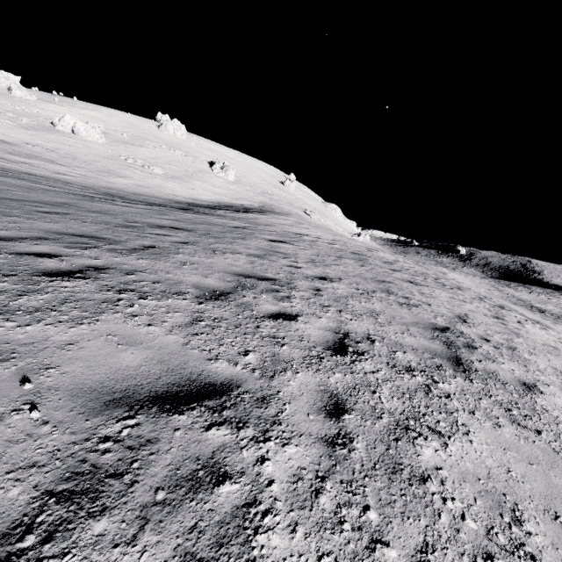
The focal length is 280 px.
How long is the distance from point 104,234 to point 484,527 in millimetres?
8173

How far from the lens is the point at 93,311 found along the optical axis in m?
3.23

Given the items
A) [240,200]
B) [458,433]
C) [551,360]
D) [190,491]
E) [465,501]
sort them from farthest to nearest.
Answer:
1. [240,200]
2. [551,360]
3. [458,433]
4. [465,501]
5. [190,491]

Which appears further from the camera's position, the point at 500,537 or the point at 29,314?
the point at 29,314

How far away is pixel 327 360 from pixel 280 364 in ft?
2.35

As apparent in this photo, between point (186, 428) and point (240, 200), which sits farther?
point (240, 200)

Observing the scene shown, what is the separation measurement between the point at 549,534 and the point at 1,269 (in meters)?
6.24

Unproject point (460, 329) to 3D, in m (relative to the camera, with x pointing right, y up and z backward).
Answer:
(4.30, -1.17, -6.73)

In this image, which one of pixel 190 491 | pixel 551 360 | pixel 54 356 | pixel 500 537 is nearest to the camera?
pixel 190 491

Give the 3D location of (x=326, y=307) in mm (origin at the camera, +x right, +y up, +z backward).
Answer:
(895, -530, -5562)

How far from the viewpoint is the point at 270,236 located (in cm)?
1405

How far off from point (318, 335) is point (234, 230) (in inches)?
402

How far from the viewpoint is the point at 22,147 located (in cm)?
3122

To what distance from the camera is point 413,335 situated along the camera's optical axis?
5340 millimetres

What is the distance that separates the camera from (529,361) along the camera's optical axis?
600 centimetres

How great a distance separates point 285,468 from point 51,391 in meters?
1.77

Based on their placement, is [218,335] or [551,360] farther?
[551,360]

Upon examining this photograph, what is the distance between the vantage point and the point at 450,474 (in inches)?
90.1

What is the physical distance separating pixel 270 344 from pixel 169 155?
62.0 metres

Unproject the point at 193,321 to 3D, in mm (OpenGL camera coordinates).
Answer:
(-1114, -521, -3582)

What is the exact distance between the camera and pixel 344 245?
18.8 m

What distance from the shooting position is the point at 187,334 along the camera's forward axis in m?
3.26

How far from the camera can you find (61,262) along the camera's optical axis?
4.48 metres
